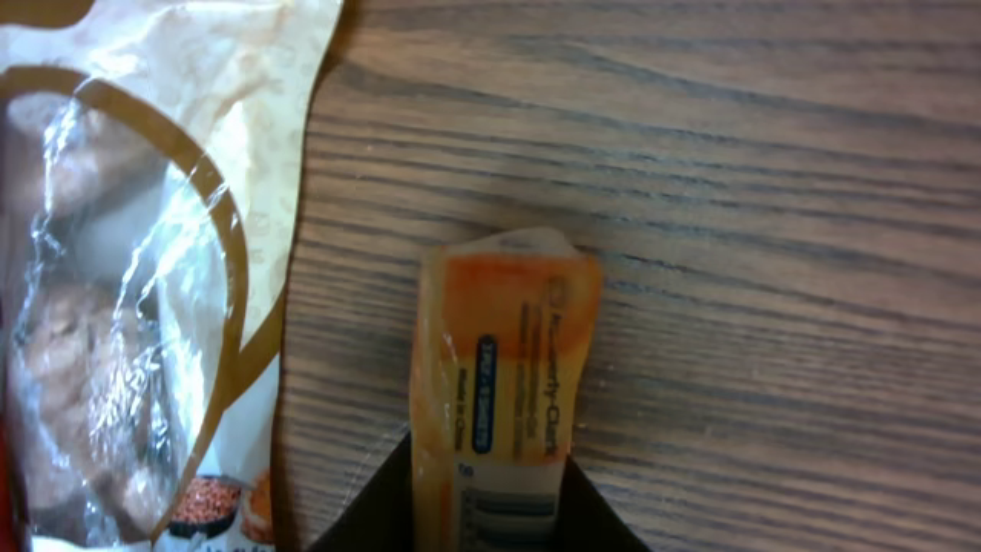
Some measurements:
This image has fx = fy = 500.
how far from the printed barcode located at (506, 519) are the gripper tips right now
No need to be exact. 3 cm
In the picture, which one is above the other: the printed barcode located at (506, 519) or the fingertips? the fingertips
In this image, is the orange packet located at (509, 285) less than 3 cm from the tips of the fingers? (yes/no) no
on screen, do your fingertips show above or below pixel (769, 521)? above
